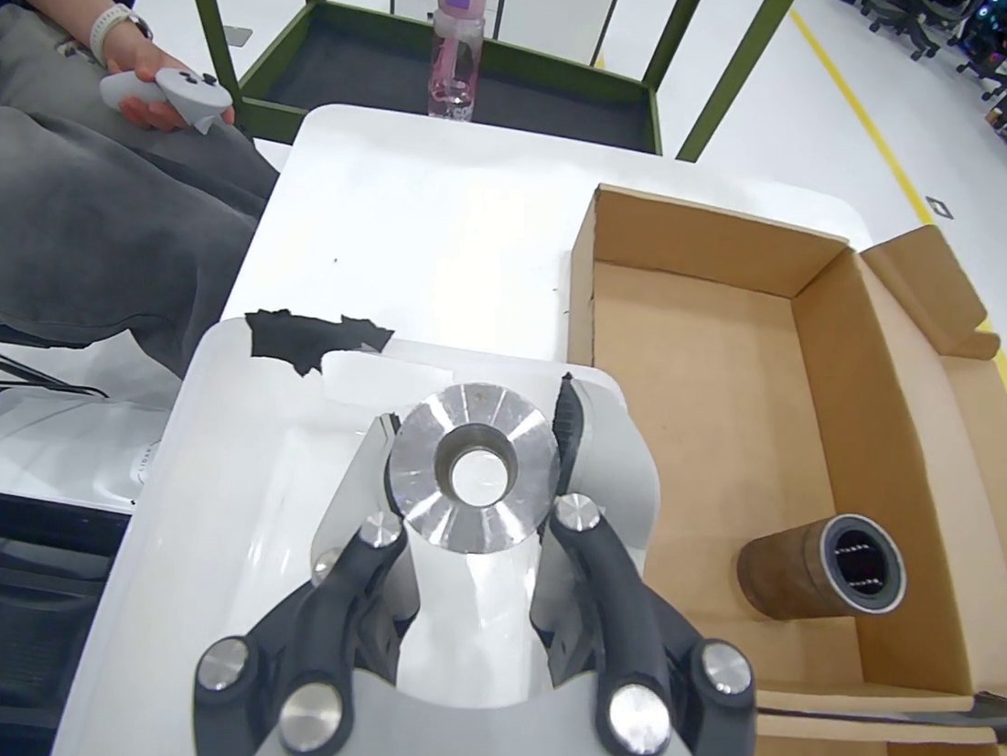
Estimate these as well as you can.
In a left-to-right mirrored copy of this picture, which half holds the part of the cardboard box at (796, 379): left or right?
Left
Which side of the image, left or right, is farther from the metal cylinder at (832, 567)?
Left
